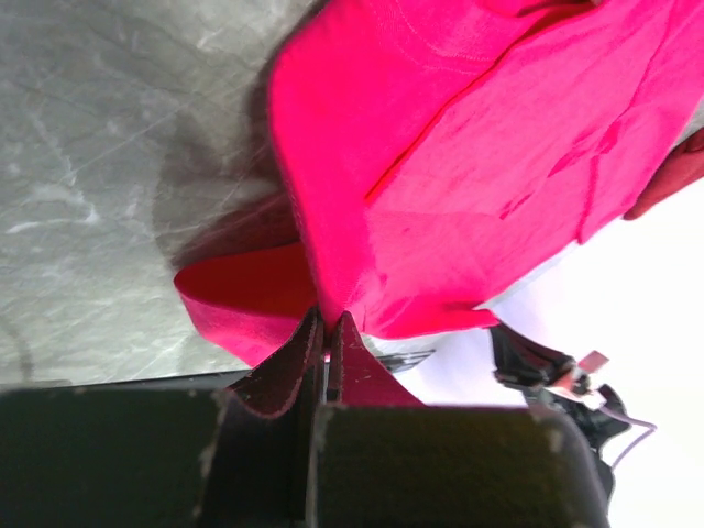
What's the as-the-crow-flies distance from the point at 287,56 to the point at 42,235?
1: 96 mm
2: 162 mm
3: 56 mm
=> 1
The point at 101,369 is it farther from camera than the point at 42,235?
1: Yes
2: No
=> 1
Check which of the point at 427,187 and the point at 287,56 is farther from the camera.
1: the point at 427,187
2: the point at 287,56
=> 1
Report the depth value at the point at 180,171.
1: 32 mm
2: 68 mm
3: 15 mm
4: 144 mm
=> 4
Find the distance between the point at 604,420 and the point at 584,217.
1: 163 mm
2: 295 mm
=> 2
